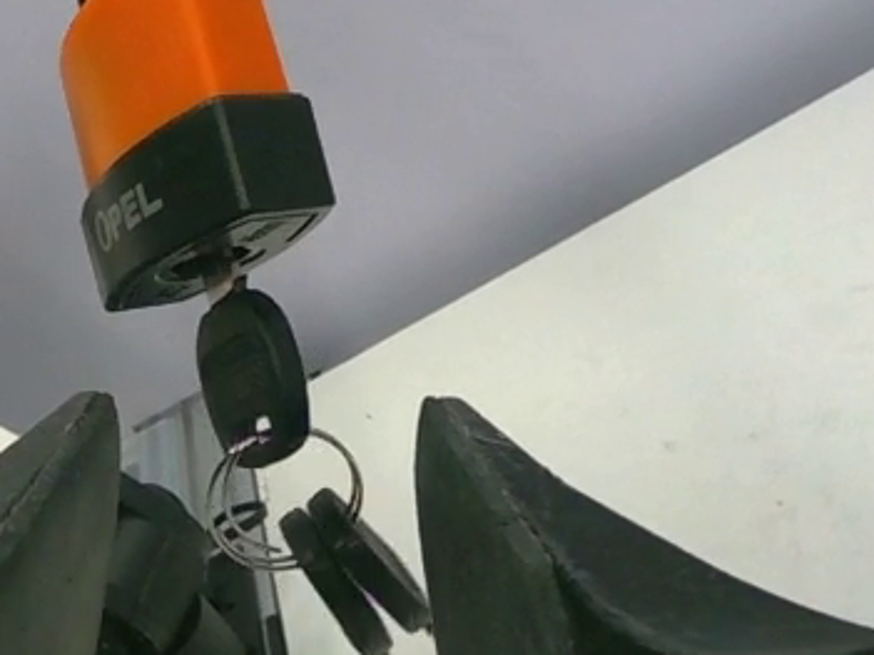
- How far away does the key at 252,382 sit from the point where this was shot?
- 14.4 cm
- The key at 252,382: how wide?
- 1.4 cm
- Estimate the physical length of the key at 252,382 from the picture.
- 2.3 cm
